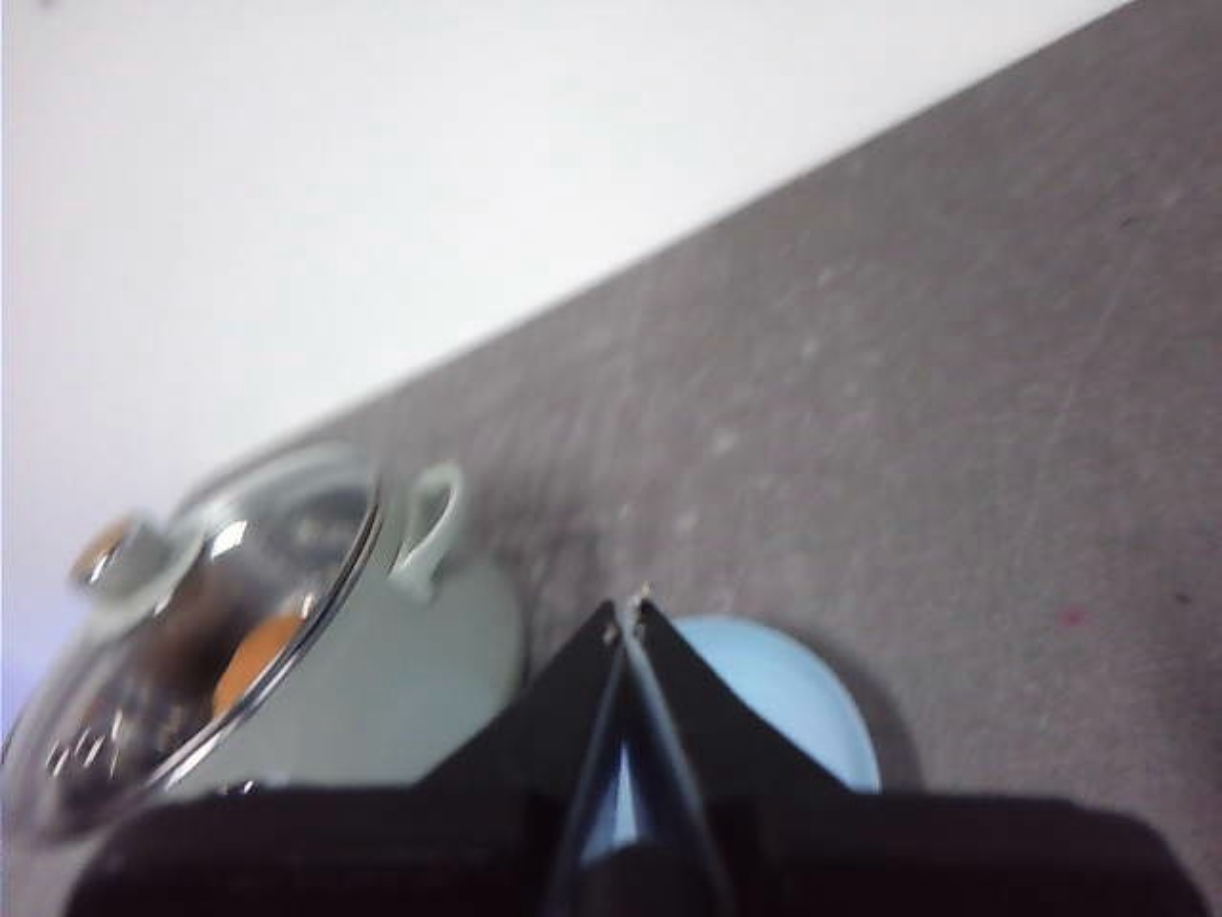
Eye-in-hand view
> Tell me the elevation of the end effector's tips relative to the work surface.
214 mm.
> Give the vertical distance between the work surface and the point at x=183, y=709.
82 mm.
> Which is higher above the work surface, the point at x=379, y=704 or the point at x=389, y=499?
The point at x=389, y=499.
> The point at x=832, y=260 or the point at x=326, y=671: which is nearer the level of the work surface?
The point at x=832, y=260.
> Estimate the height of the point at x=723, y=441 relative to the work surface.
0 mm.
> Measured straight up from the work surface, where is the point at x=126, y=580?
181 mm.
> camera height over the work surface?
300 mm.
